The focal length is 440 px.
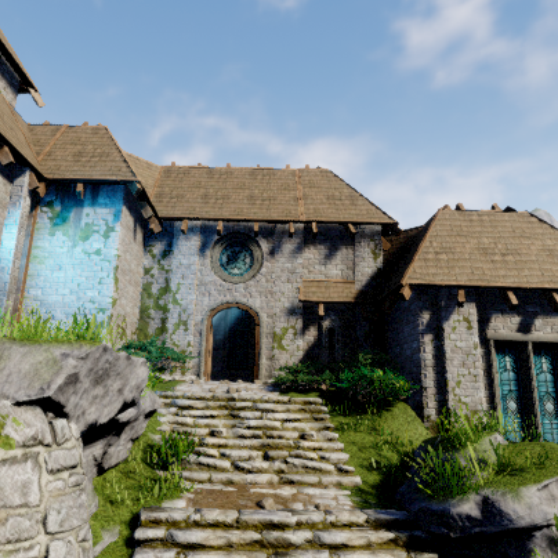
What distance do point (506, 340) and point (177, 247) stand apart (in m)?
11.0

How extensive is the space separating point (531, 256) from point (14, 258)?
15.2 meters

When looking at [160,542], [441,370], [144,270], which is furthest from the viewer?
[144,270]

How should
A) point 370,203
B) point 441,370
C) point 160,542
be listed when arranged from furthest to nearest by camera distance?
point 370,203, point 441,370, point 160,542

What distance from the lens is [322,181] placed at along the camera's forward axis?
18.6m

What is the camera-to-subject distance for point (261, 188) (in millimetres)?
17980

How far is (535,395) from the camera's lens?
12823mm

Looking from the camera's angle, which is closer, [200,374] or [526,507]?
[526,507]

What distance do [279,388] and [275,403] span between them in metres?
1.69

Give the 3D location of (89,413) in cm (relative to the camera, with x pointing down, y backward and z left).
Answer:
(166, -522, 234)

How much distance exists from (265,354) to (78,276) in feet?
22.3

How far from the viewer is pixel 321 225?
670 inches

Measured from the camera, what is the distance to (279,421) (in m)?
11.1

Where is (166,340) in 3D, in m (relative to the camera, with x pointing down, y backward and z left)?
(2.20, -15.43, 4.05)

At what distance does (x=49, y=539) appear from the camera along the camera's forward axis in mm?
3843

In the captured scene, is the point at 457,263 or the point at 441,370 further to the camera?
the point at 457,263

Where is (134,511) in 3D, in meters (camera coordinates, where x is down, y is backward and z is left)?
(4.05, -7.45, 2.52)

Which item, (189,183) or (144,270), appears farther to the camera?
(189,183)

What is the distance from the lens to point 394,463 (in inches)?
397

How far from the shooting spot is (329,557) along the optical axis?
6982 mm

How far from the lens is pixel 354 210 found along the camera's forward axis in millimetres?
17091

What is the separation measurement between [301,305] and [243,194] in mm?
5135

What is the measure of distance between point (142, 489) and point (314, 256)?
10.6m
